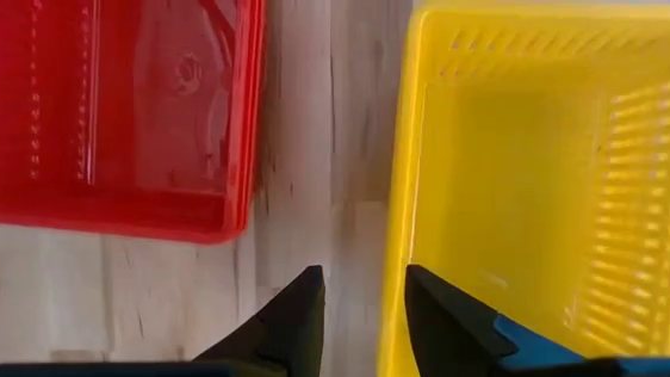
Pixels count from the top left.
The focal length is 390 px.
the red basket seen at (113, 82) sideways distance from gripper: Left 13.6 centimeters
the yellow basket seen at (547, 204) left/right from fingers: Right 10.7 centimeters
remaining gripper advance to the yellow basket seen at (547, 204): 10.3 centimeters
Cam-frame fingertip up/down to face the red basket seen at (113, 82): Up
remaining stroke from the gripper tips to the red basket seen at (113, 82): 13.8 centimeters
